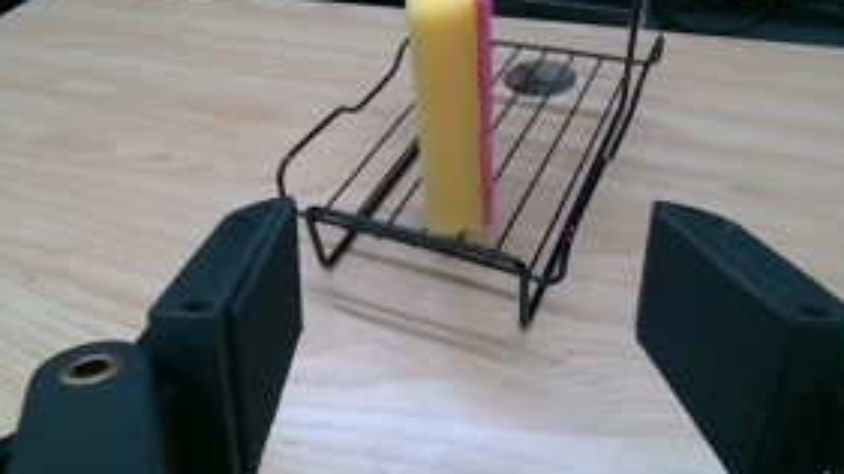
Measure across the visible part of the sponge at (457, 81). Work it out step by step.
Actual span ≈ 2.8 cm
Edge pixels: (417, 83), (492, 81)
Span in the image = √((492 − 417)² + (83 − 81)²) = 75 px
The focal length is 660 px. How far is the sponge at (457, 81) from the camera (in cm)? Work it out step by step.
Distance = focal length × actual span ÷ span in the image = 660 × 2.8 ÷ 75 = 24.6 cm
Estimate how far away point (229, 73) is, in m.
0.511
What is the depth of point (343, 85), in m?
0.477
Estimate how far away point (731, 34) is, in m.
1.707
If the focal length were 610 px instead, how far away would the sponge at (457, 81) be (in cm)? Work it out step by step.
Distance = focal length × actual span ÷ span in the image = 610 × 2.8 ÷ 75 = 22.8 cm
